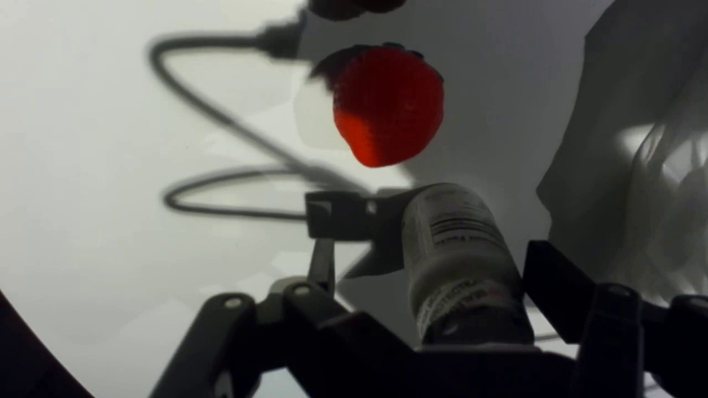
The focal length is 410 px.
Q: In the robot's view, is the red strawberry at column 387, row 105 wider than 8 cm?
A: No.
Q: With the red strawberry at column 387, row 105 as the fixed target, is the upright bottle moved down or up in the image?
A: up
